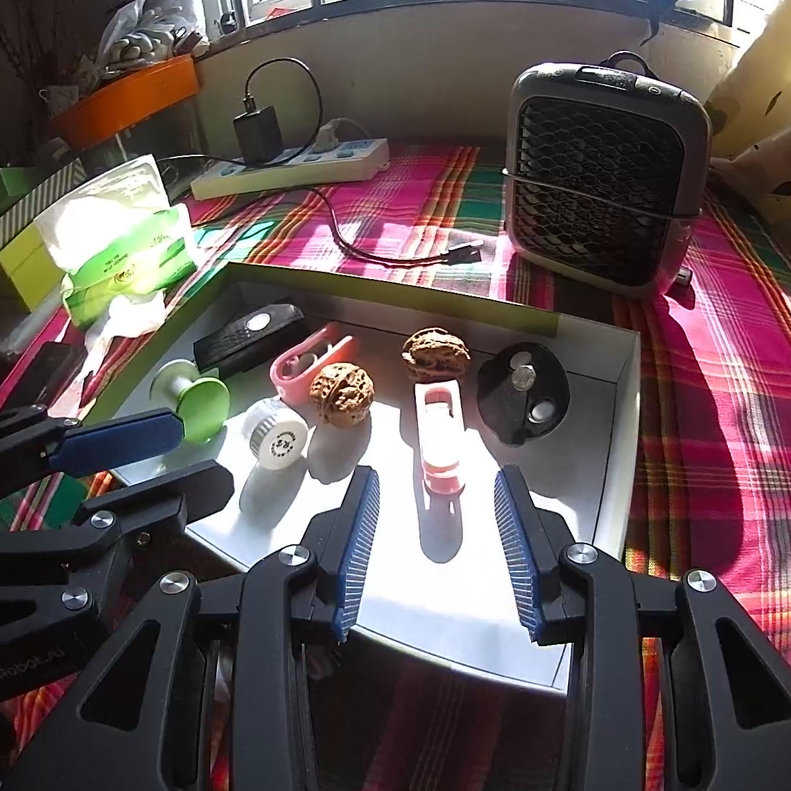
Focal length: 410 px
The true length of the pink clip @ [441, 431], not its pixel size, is 1.8 inches.
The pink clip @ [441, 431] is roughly 0.6 inches across.
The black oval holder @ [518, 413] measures 1.6 inches across.
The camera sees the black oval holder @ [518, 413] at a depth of 6.5 inches.
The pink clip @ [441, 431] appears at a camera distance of 6.1 inches.
